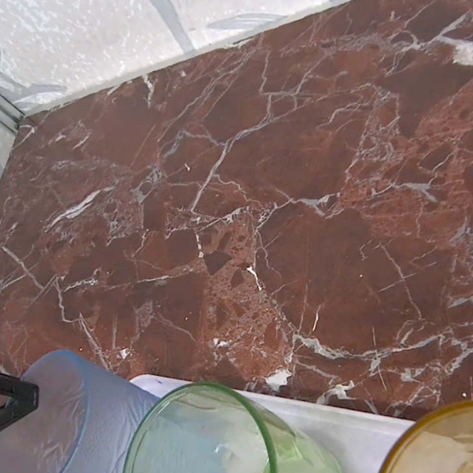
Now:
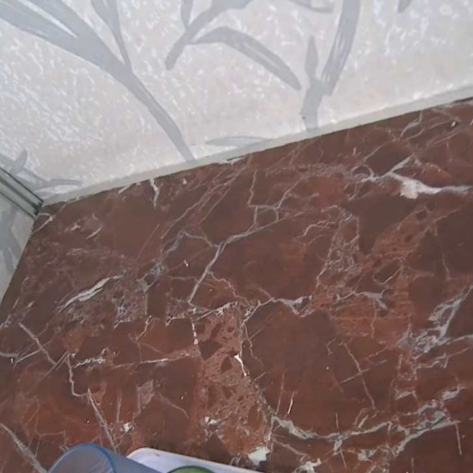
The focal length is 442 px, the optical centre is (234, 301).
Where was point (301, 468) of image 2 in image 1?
[331, 392]
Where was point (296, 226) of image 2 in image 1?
[319, 113]
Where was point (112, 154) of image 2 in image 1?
[98, 48]
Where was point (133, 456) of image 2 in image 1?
[132, 383]
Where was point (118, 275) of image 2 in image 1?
[110, 187]
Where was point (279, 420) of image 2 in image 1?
[302, 339]
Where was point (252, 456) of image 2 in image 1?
[271, 381]
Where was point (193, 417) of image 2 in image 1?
[200, 339]
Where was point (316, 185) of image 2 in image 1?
[344, 61]
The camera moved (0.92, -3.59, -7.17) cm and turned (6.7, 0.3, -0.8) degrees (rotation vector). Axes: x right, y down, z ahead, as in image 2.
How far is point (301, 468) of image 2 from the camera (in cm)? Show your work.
In image 1: (331, 392)
Lens distortion: small, but non-square pixels can throw off triangulation
Depth ≈ 39.0 cm
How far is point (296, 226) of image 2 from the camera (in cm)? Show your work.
In image 1: (319, 113)
Lens distortion: small, but non-square pixels can throw off triangulation
Depth ≈ 51.1 cm
